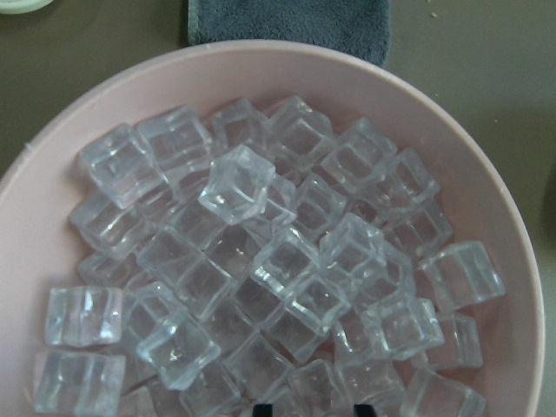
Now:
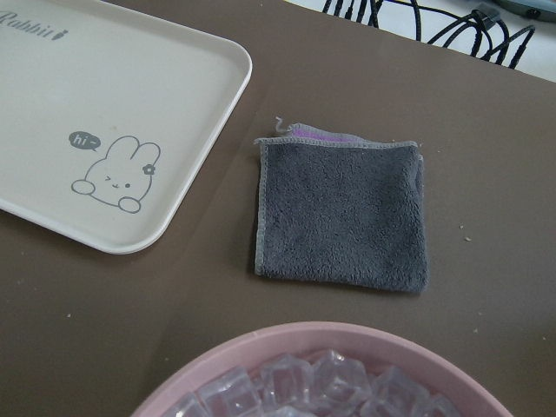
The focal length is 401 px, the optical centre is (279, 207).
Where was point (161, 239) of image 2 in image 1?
[60, 1]
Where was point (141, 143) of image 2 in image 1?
out of view
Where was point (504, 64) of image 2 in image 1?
out of view
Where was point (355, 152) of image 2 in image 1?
out of view
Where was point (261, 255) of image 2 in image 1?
[196, 18]
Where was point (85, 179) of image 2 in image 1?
out of view
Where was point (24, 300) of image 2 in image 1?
out of view
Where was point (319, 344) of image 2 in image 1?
[281, 84]
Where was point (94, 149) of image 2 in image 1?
out of view
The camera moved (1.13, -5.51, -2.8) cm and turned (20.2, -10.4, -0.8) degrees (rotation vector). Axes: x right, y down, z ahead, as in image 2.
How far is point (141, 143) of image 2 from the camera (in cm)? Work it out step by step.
Match in image 1: out of view, so can't triangulate
Depth ≈ 33.5 cm
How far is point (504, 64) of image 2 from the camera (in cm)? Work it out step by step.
Match in image 1: out of view, so can't triangulate
Depth ≈ 48.0 cm
